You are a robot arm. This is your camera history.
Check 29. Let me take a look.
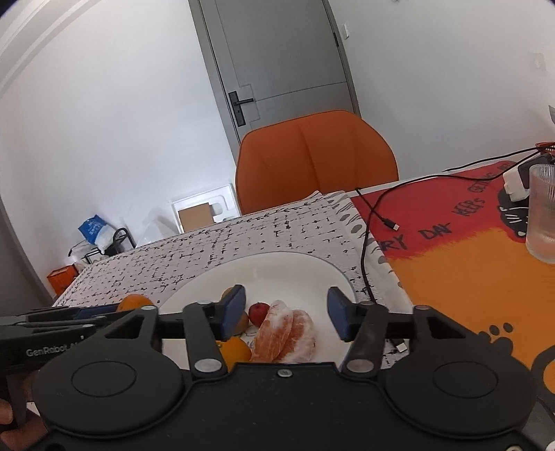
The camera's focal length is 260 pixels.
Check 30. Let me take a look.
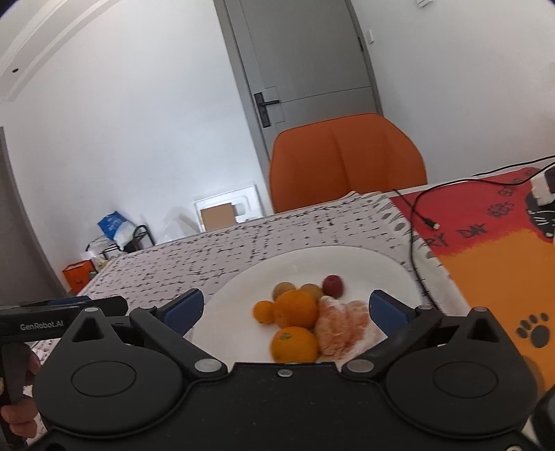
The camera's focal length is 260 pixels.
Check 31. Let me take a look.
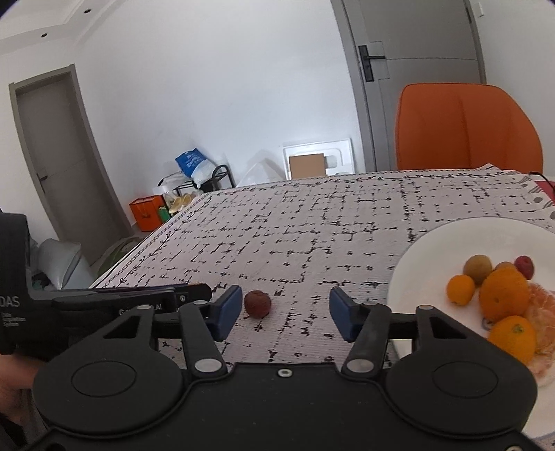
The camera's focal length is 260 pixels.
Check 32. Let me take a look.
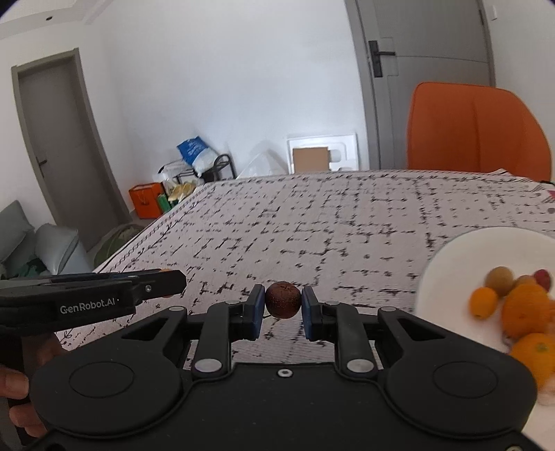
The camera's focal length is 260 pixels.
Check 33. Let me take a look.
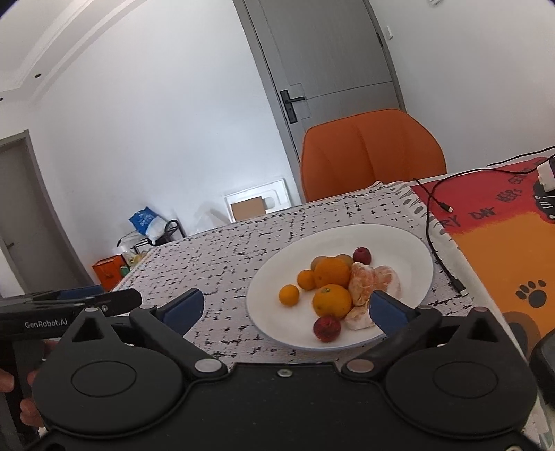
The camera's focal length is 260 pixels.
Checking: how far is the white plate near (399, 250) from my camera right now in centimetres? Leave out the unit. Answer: 28.8
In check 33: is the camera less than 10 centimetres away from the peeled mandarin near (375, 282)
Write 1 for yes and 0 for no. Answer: 0
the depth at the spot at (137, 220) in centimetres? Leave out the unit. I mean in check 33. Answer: 183.3
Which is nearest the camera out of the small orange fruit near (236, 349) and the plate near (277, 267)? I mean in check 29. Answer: small orange fruit
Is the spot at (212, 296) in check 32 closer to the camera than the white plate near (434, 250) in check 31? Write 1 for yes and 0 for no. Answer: 0
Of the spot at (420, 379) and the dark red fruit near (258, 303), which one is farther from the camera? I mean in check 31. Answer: dark red fruit near (258, 303)
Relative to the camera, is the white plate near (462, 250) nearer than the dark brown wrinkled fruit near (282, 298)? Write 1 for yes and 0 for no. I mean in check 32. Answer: 0
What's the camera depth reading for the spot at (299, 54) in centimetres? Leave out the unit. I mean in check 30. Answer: 140.2
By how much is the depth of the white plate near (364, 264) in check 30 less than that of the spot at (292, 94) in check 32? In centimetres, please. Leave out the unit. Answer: 126.5
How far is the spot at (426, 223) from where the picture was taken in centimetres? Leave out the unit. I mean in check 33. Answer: 34.4
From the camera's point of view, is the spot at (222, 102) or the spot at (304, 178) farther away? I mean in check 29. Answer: spot at (222, 102)
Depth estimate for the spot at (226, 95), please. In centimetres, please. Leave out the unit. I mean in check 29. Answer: 148.2
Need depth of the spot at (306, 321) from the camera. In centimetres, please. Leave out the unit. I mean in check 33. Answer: 26.7
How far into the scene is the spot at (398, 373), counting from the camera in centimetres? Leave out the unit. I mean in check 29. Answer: 5.0
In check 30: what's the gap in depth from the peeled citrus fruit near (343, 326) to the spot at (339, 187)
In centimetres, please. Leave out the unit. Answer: 58.1
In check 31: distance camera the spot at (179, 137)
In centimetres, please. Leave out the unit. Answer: 193.9
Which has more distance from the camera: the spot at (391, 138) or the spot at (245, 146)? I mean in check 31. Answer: spot at (245, 146)
